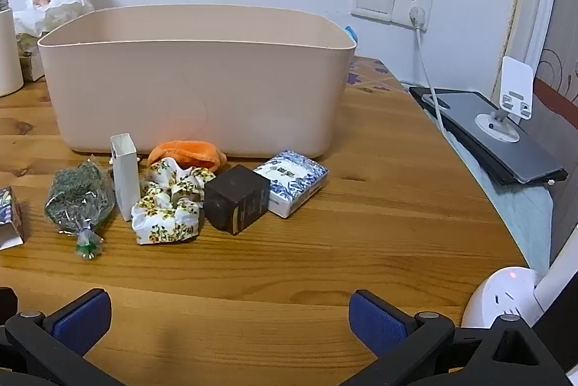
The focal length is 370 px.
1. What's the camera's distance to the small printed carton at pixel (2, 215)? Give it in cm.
24.2 centimetres
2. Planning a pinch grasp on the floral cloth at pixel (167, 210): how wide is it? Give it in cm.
4.8 centimetres
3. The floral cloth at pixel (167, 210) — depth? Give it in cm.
26.7 centimetres
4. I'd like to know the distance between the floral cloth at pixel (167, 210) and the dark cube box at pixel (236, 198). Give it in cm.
5.1 centimetres
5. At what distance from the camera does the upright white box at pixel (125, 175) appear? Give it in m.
0.257 metres
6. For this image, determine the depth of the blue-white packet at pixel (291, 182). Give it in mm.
293 millimetres
